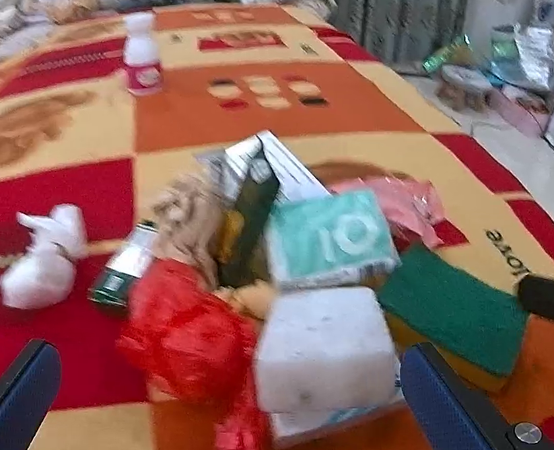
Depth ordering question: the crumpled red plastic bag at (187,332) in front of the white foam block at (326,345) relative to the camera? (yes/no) no
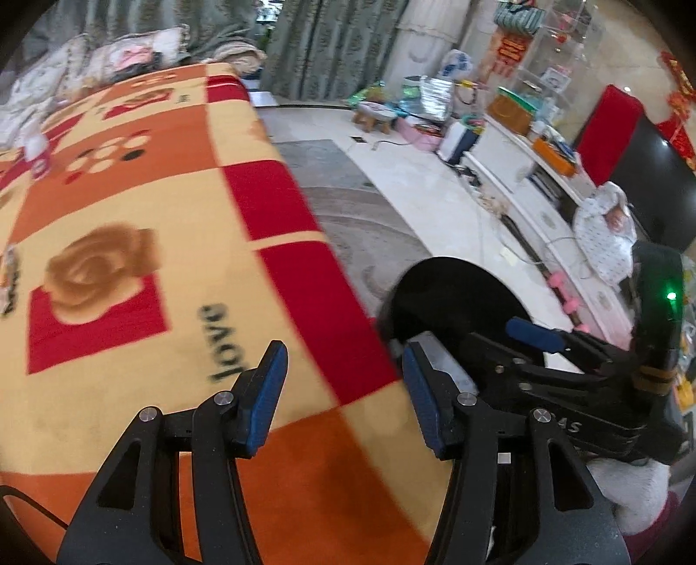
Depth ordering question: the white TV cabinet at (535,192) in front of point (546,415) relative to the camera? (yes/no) no
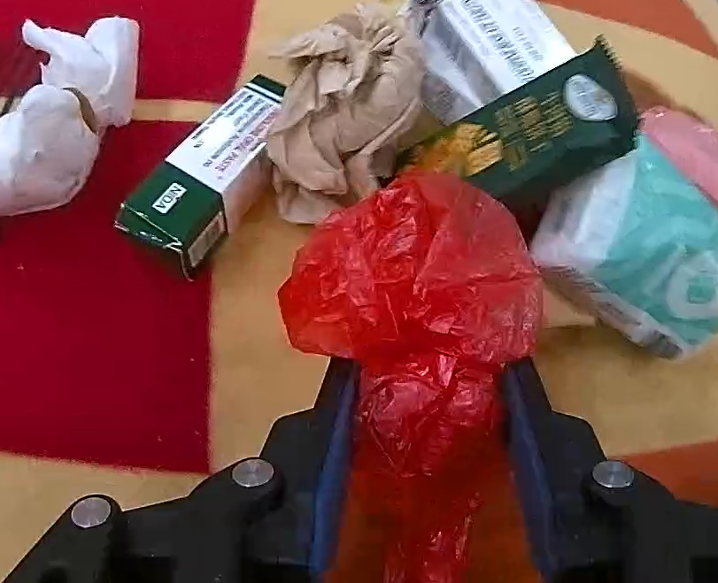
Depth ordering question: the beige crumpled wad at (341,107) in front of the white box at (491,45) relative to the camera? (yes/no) yes
